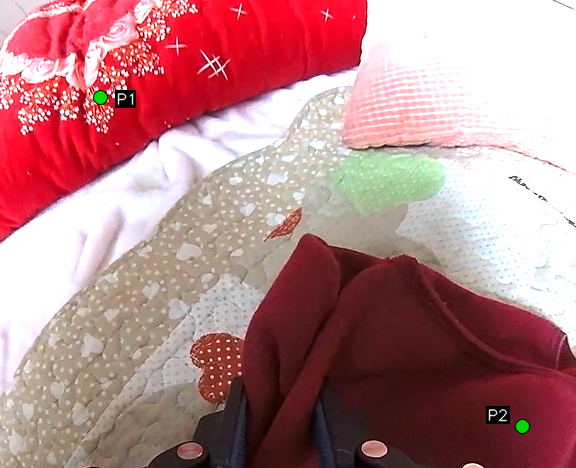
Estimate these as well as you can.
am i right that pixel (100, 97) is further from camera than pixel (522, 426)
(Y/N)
Y
